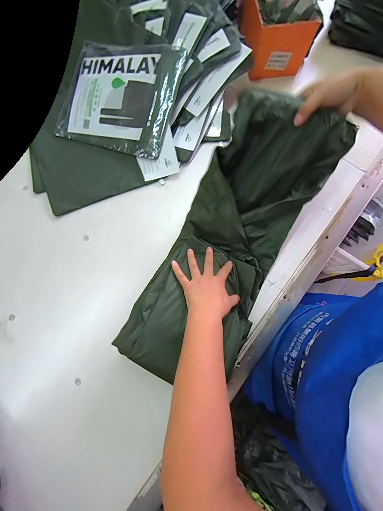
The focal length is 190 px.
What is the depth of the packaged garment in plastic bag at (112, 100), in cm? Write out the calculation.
Endpoints: (166, 44), (136, 157)
Physical size ≈ 31.0 cm
Size in pixels = √((166 - 136)² + (157 - 44)²) = 117 px
Depth = focal length × physical size / size in pixels = 190 × 31.0 / 117 = 50.3 cm
